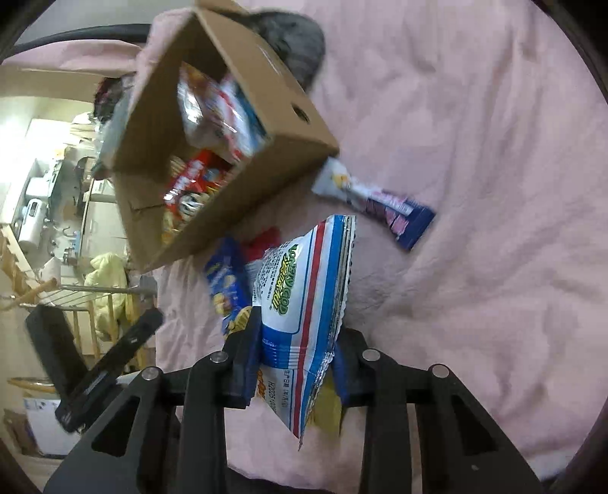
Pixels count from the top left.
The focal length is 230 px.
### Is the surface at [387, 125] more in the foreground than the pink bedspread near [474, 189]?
no

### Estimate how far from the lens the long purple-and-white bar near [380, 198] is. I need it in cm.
around 14.3 centimetres

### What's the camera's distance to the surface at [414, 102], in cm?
around 13.1 centimetres

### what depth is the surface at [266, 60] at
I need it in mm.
around 174 millimetres

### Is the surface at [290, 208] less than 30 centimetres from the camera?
yes

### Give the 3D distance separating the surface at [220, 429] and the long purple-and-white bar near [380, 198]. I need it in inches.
around 5.8 inches

